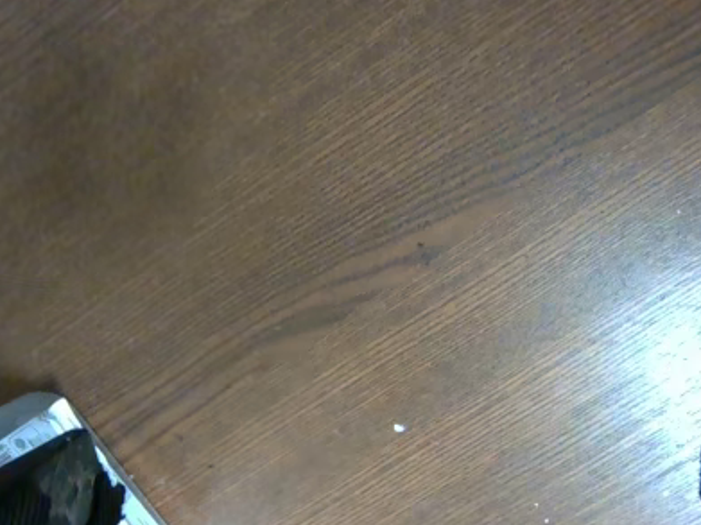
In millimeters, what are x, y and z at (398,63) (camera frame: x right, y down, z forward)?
(21, -87, 252)

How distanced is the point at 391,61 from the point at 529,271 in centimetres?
11.2

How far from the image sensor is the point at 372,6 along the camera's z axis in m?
0.249

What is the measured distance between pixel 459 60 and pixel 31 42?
0.189 m

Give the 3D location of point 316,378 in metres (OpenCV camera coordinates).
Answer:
(-0.015, 0.054, 0.274)

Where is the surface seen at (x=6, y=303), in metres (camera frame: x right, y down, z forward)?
(-0.160, 0.019, 0.277)

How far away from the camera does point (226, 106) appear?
259 mm

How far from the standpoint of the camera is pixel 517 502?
27.8 centimetres

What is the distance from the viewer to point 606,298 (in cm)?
26.1

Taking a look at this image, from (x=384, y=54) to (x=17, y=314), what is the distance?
20.7 cm

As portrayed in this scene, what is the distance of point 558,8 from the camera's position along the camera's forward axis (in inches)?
9.62

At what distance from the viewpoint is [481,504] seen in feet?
0.917

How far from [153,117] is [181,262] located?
0.216ft

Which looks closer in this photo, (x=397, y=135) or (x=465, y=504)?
(x=397, y=135)

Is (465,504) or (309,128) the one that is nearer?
(309,128)

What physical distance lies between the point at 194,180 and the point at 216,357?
0.082 m

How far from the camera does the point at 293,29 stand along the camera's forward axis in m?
0.252

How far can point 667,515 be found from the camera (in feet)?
0.904

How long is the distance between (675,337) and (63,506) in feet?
0.862

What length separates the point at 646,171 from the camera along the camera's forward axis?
9.93 inches
